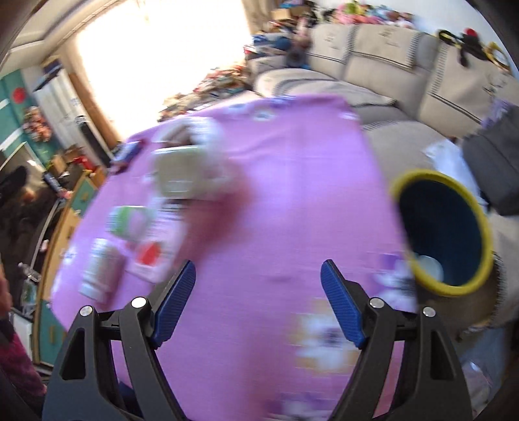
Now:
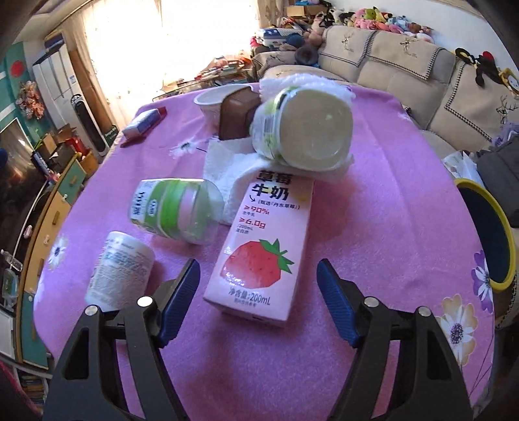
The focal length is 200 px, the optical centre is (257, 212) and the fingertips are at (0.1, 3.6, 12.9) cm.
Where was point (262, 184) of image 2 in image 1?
[166, 206]
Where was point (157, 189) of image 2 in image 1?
[121, 213]
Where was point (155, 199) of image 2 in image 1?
[120, 219]
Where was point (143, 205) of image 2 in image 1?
[116, 223]
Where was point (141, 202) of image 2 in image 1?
[115, 221]
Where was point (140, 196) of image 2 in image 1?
[114, 217]
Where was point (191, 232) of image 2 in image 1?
[136, 238]
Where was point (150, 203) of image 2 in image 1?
[118, 222]
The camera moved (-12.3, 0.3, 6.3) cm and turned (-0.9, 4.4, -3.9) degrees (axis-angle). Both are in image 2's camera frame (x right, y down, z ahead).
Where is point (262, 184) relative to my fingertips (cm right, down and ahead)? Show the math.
Match in image 1: (166, 206)
Lens distortion: too large to triangulate
Estimated depth ≈ 14.6 cm
Right of the camera = (x - centre x) * depth / focal length = (262 - 257) * 14.6 / 200 = 0.4 cm
Down from the camera = (y - centre y) * depth / focal length = (184 - 212) * 14.6 / 200 = -2.0 cm
From the fingertips = (right, down, depth) - fingertips = (0.4, -2.0, 14.6) - (0.1, 3.6, 12.9) = (0.3, -5.6, 1.7) cm
Between the fingers? no
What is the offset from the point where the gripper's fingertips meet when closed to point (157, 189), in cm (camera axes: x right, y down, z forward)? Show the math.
Match in image 1: (121, 213)
Lens distortion: too large to triangulate
Estimated depth ≈ 14.0 cm
Right of the camera ≈ -7.8 cm
Down from the camera ≈ -1.7 cm
From the fingertips = (right, down, depth) - fingertips = (-7.8, -1.7, 14.0) - (0.1, 3.6, 12.9) = (-7.9, -5.3, 1.1) cm
Between the fingers? no
